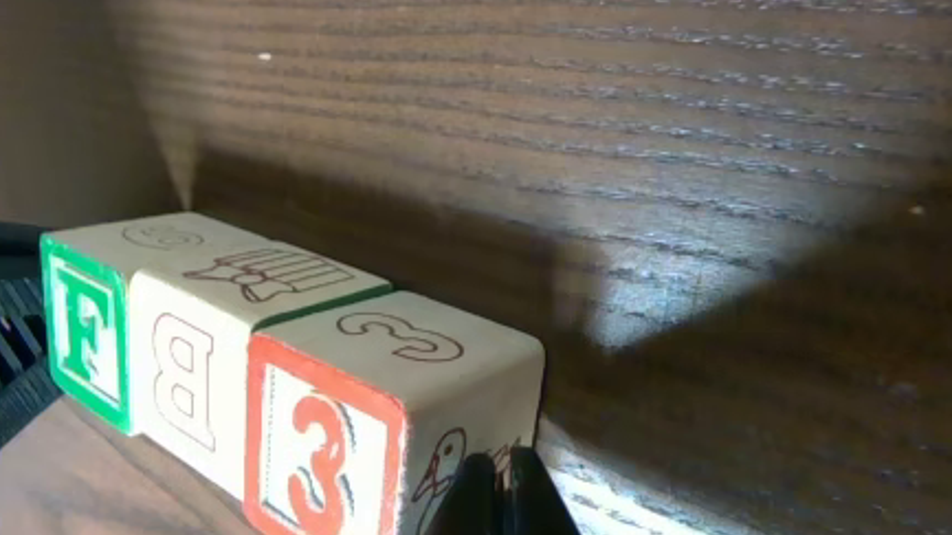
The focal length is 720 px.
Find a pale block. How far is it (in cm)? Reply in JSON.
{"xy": [394, 381], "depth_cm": 8.6}
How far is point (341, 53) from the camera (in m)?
0.12
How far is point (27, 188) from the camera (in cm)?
19.7
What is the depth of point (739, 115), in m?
0.08
